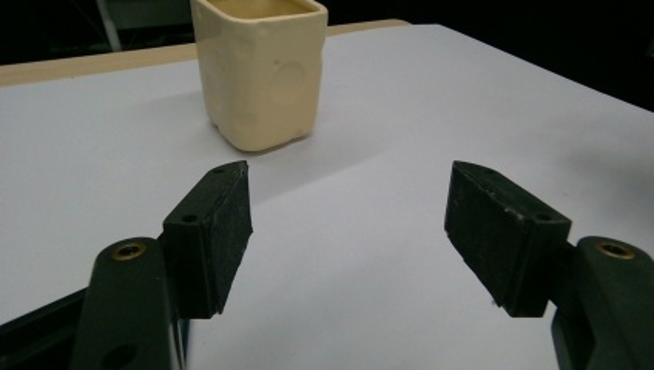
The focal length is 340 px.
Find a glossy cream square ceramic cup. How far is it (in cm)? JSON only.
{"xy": [259, 36], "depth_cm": 21.3}
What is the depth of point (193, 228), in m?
0.069
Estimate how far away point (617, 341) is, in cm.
4.9
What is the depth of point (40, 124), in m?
0.278
